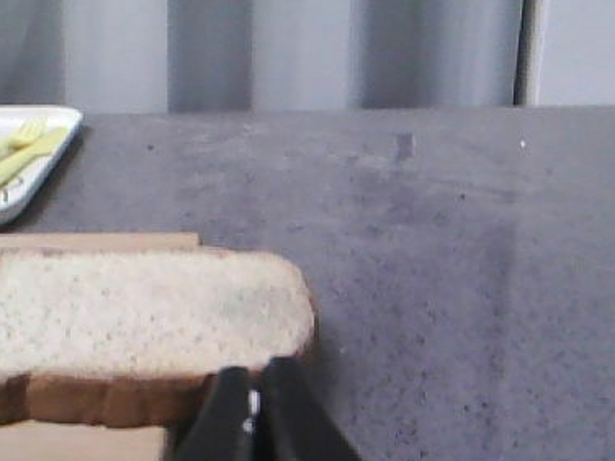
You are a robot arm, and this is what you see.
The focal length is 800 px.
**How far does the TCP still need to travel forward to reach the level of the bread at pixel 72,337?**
6 in

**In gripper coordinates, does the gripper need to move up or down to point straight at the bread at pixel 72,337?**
down

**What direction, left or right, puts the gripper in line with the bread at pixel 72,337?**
left

